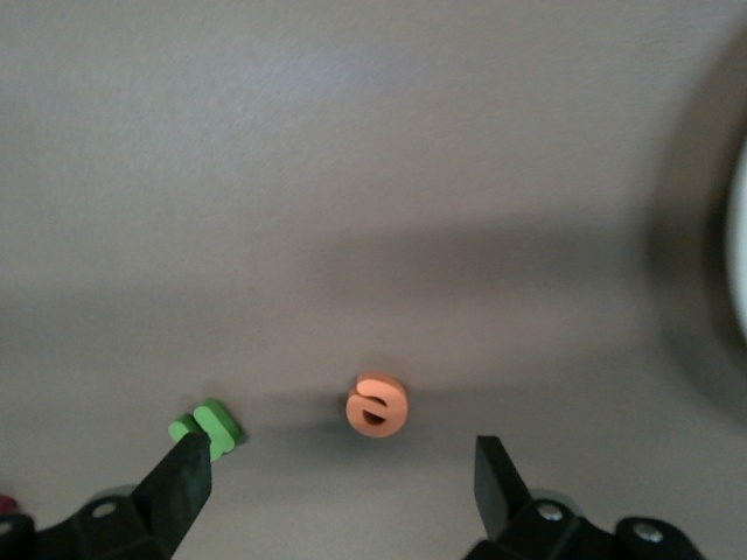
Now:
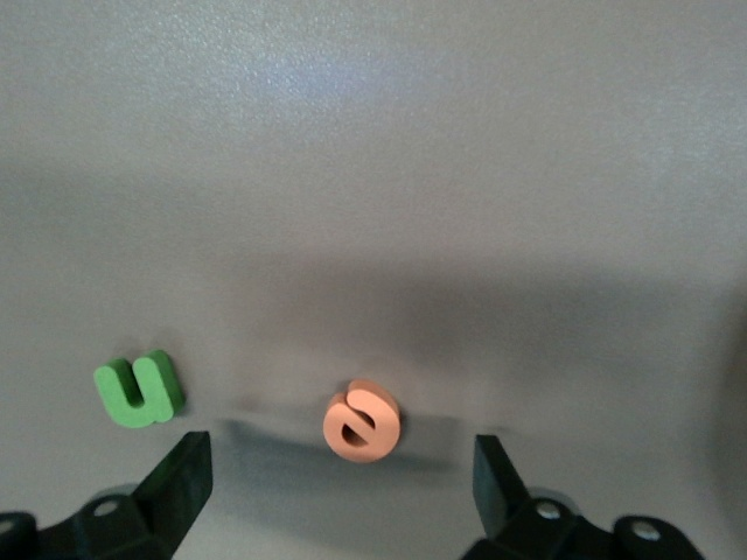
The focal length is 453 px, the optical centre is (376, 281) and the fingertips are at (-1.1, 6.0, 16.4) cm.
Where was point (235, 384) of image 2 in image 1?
[274, 405]
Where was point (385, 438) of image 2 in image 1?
[397, 413]
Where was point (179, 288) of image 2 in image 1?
[208, 348]
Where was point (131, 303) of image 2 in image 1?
[178, 370]
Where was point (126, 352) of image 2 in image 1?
[187, 408]
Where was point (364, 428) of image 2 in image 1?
[379, 409]
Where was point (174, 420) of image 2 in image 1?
[237, 448]
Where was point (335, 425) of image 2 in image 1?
[356, 412]
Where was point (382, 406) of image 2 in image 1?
[387, 388]
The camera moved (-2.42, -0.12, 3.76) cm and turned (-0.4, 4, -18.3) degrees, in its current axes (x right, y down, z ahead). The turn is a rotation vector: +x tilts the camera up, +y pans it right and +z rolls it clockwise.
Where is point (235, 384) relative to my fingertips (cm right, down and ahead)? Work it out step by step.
In image 1: (274, 405)
Lens distortion: small
With the camera's turn undone = (274, 405) rotated by (0.4, -4, 18.3) degrees = (207, 360)
Disparity in x = 207 − 235 = -28 px
Pixels from centre = 207 − 376 = -169 px
Depth = (focal length × move right − pixels from centre × move ahead) ÷ disparity = (453 × (-2.42) − (-169) × 3.76) ÷ (-28) = (-1096.26 − (-635.44)) ÷ (-28) = -460.82 ÷ (-28) = 16.5 cm
Right of the camera = (x − centre x) × depth ÷ focal length = (235 − 376) × 16.5 ÷ 453 = -5.1 cm
Down from the camera = (y − centre y) × depth ÷ focal length = (384 − 281) × 16.5 ÷ 453 = 3.8 cm
Offset = (right, down, depth) − fingertips = (-5.1, 3.8, 16.5) − (-1.1, 6.0, 16.4) = (-4.0, -2.2, 0.1) cm
Is that point where the fingertips would close? no
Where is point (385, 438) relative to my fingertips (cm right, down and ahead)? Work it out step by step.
In image 1: (397, 413)
Lens distortion: small
With the camera's turn undone = (397, 413) rotated by (0.4, -4, 18.3) degrees = (324, 405)
Disparity in x = 324 − 385 = -61 px
Pixels from centre = 324 − 376 = -52 px
Depth = (focal length × move right − pixels from centre × move ahead) ÷ disparity = (453 × (-2.42) − (-52) × 3.76) ÷ (-61) = (-1096.26 − (-195.52)) ÷ (-61) = -900.74 ÷ (-61) = 14.8 cm
Right of the camera = (x − centre x) × depth ÷ focal length = (385 − 376) × 14.8 ÷ 453 = 0.3 cm
Down from the camera = (y − centre y) × depth ÷ focal length = (438 − 281) × 14.8 ÷ 453 = 5.1 cm
Offset = (right, down, depth) − fingertips = (0.3, 5.1, 14.8) − (-1.1, 6.0, 16.4) = (1.4, -0.9, -1.6) cm
Is that point where the fingertips would close? maybe
